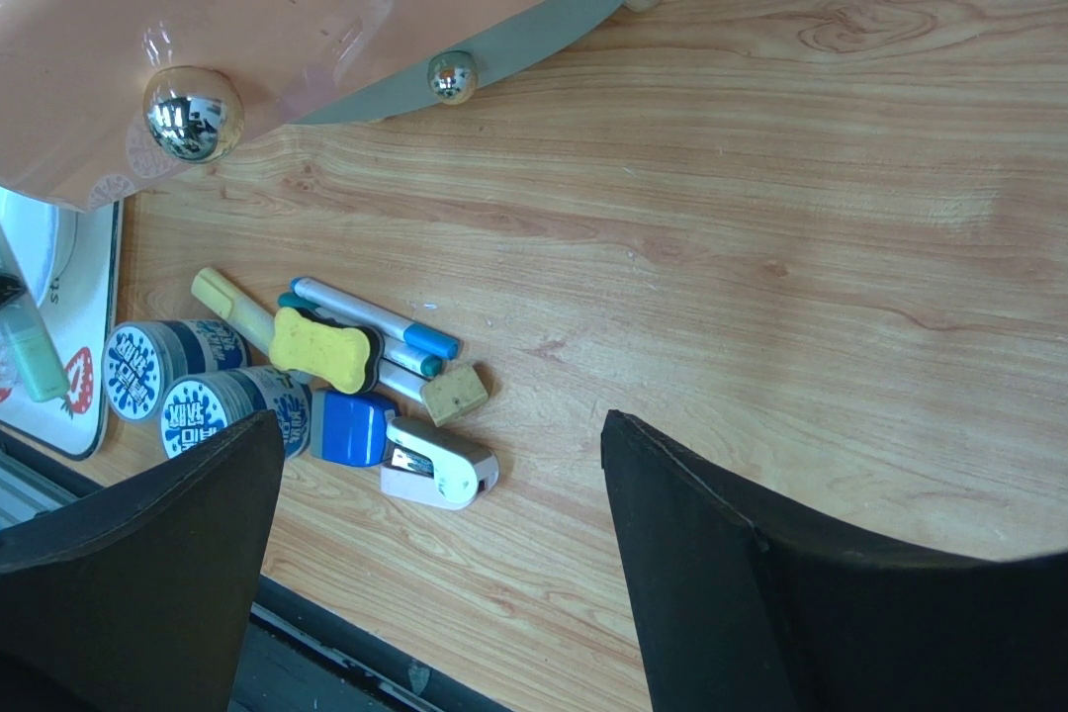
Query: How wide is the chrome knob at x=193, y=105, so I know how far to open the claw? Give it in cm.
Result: Probably around 2.2 cm.
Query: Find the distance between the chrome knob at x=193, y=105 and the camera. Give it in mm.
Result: It's 145 mm away.
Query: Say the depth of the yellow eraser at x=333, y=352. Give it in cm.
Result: Roughly 36.3 cm from the viewpoint.
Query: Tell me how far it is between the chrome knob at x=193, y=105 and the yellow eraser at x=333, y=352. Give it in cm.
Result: They're about 22.5 cm apart.
